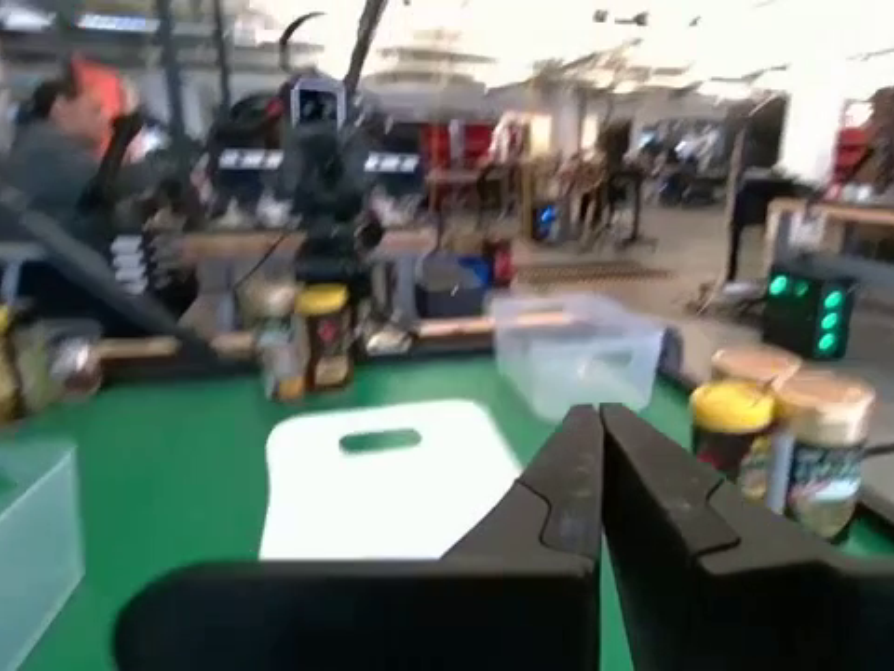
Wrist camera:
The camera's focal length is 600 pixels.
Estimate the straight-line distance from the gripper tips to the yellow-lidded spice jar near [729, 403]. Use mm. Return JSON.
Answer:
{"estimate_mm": 280}
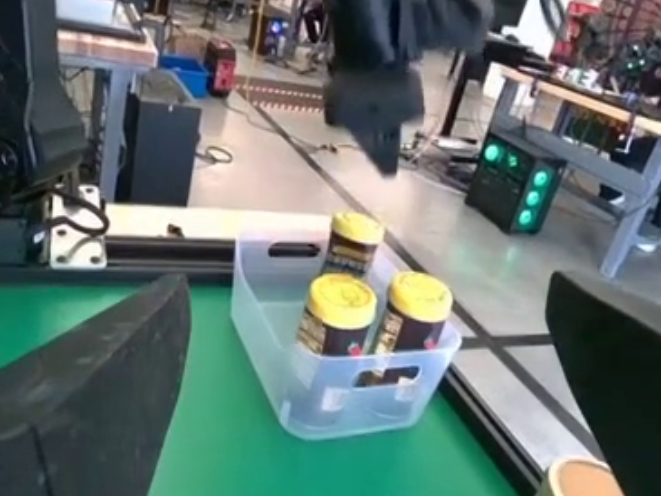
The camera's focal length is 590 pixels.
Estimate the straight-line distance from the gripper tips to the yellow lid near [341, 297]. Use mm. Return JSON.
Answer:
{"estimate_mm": 312}
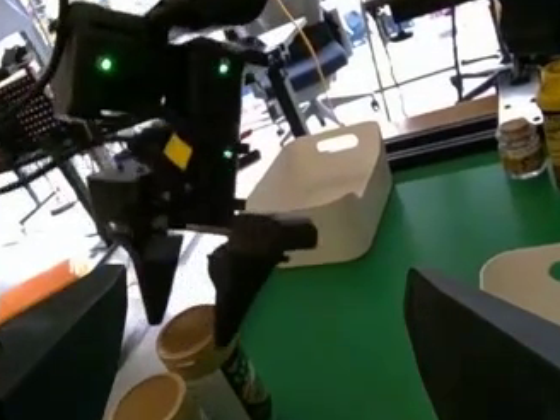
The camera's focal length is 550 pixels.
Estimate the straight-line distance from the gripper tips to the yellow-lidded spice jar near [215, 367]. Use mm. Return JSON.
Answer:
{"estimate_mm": 320}
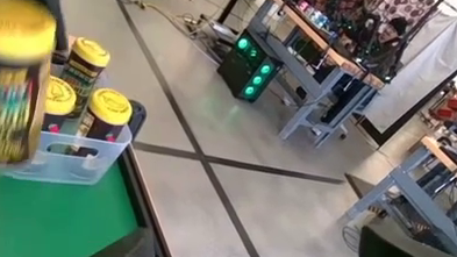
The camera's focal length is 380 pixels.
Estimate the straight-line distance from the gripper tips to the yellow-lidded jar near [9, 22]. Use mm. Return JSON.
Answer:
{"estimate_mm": 190}
